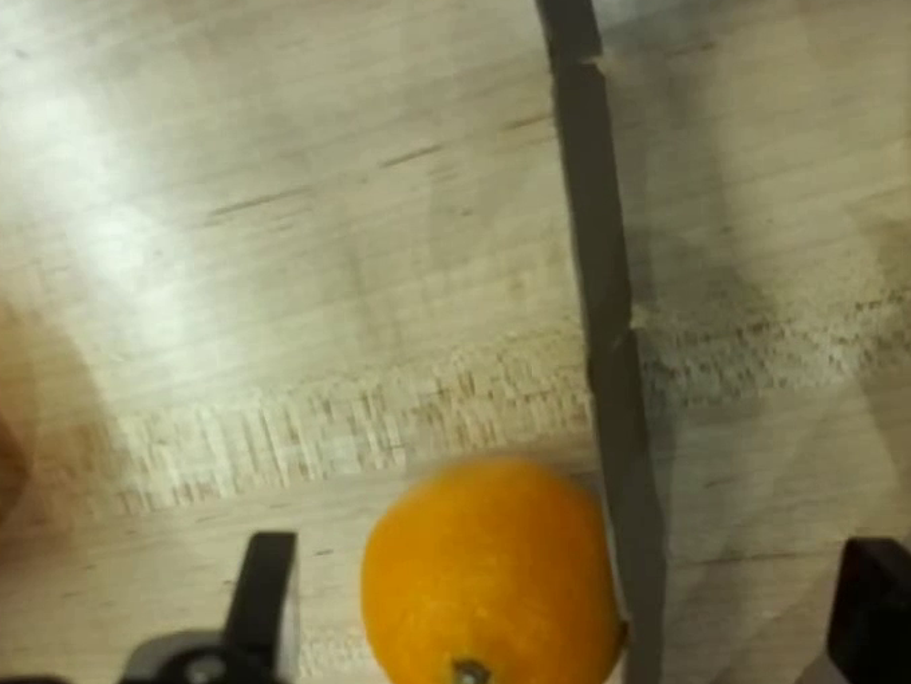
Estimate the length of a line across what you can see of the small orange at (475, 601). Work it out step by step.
Physical size ≈ 4.9 cm
Opposite edges: (363, 620), (610, 579)
Size in pixels = √((610 - 363)² + (620 - 579)²) = 250 px
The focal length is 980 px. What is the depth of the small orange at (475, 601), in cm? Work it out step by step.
Distance from the camera = focal length × physical size / size in pixels = 980 × 4.9 / 250 = 19.2 cm
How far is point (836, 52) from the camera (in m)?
0.181
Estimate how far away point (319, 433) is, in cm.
23.5
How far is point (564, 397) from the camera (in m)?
0.216
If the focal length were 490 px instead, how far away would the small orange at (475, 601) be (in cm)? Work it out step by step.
Distance from the camera = focal length × physical size / size in pixels = 490 × 4.9 / 250 = 9.6 cm
